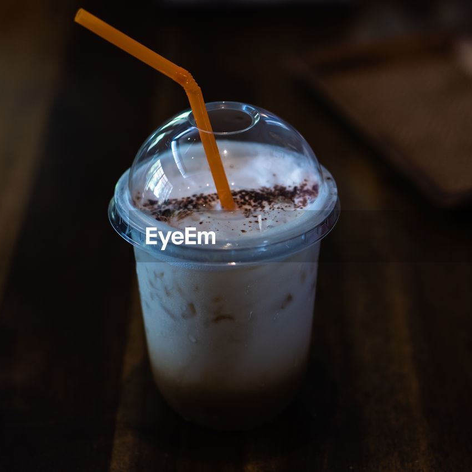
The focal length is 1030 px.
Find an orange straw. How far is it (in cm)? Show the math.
Pixel: (182, 82)
Endpoints: (82, 9), (234, 208)
Size in the image = √((234 − 82)² + (208 − 9)²) = 250 px
Real size ≈ 10.6 cm
Depth = focal length × real size / size in the image = 1030 × 10.6 / 250 = 43.7 cm
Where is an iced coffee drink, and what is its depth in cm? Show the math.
Pixel: (229, 269)
Endpoints: (226, 102), (229, 428)
Size in the image = √((229 − 226)² + (428 − 102)²) = 326 px
Real size ≈ 14.4 cm
Depth = focal length × real size / size in the image = 1030 × 14.4 / 326 = 45.5 cm
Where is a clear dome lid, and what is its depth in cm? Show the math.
Pixel: (252, 180)
Endpoints: (116, 186), (335, 188)
Size in the image = √((335 − 116)² + (188 − 186)²) = 219 px
Real size ≈ 9.7 cm
Depth = focal length × real size / size in the image = 1030 × 9.7 / 219 = 45.6 cm
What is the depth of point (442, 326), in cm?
55.9
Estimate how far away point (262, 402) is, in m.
0.481
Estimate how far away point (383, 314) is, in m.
0.568
